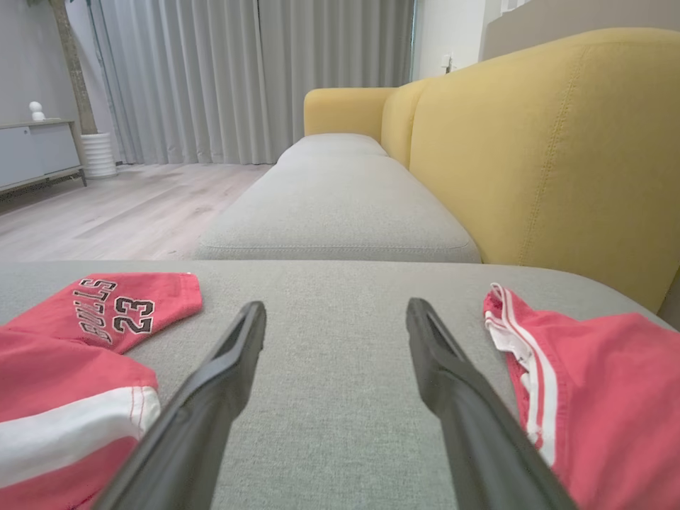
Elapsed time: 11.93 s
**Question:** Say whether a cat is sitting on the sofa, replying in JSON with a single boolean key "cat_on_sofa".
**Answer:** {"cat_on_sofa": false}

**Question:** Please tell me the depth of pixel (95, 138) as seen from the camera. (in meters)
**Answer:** That's 2.93 m.

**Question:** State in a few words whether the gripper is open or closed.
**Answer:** The gripper is open

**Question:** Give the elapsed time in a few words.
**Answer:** 11.93 s

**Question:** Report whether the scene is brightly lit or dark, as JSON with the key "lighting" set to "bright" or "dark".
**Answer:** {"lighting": "bright"}

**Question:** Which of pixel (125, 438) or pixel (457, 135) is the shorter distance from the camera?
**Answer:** Pixel (125, 438) sits closer.

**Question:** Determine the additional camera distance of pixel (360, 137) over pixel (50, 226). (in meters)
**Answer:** Around 0.59 m, I think.

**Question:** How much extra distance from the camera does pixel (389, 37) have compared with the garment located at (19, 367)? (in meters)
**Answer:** I'd say 3.22 m.

